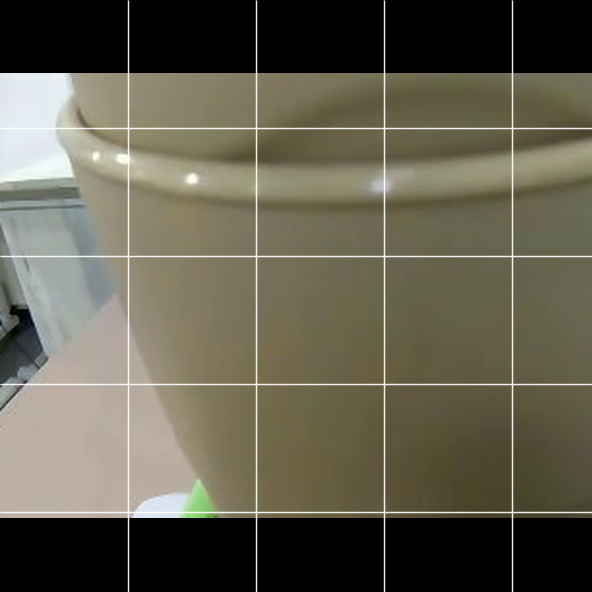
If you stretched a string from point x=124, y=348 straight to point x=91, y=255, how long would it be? 1629mm.
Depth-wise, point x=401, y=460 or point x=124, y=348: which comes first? Point x=401, y=460.
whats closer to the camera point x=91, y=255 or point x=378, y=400 Point x=378, y=400.
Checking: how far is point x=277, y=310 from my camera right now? 64mm.
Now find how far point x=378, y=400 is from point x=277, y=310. 14mm.
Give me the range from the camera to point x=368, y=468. 75mm.
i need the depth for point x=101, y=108 63mm.
